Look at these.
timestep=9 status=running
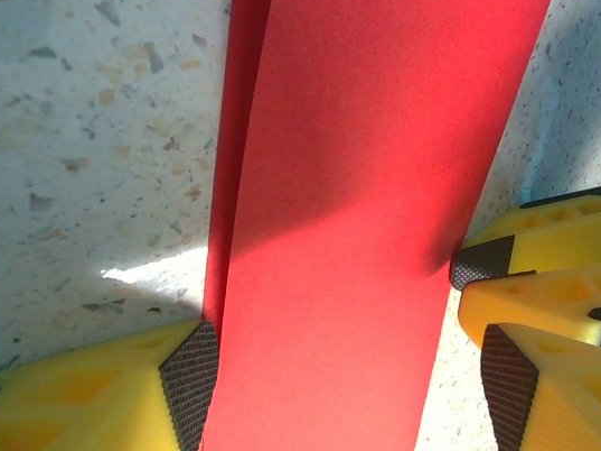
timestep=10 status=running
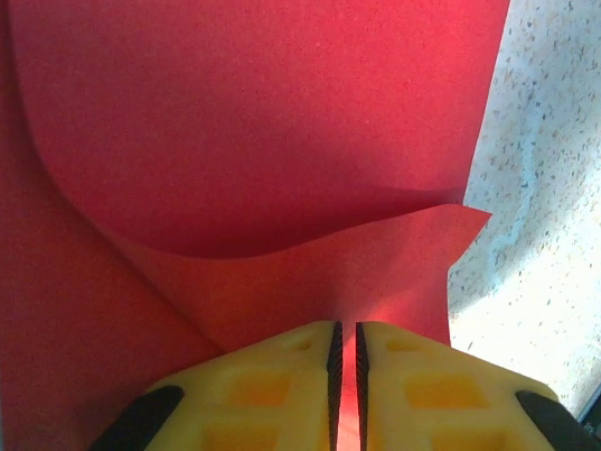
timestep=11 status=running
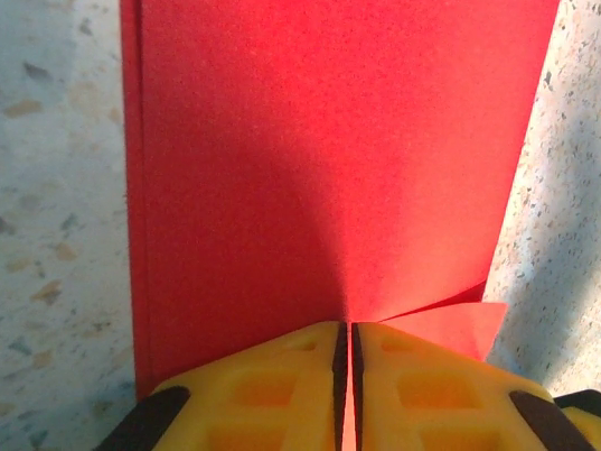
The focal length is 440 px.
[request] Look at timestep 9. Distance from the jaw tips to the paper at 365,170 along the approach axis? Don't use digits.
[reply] One inch.
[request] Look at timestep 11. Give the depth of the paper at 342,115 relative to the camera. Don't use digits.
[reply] Three inches.
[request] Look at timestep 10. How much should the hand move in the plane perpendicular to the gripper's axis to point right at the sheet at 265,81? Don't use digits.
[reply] Zero inches left and two inches up.
